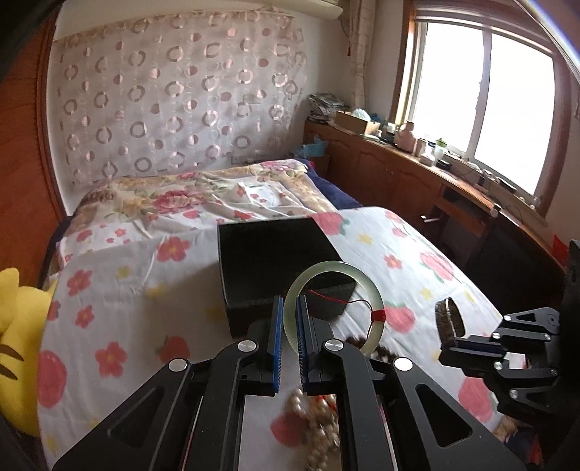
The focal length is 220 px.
Between pixel (381, 98) and pixel (233, 66), the one more in the foreground is pixel (233, 66).
Seen from the camera, pixel (372, 324) lies at a depth of 13.4cm.
Pixel (381, 98) and pixel (372, 324) are 217.4cm apart.
Pixel (463, 234) sits 123.0cm from the camera.
The estimated depth of pixel (359, 322) from the camera is 24.0cm.
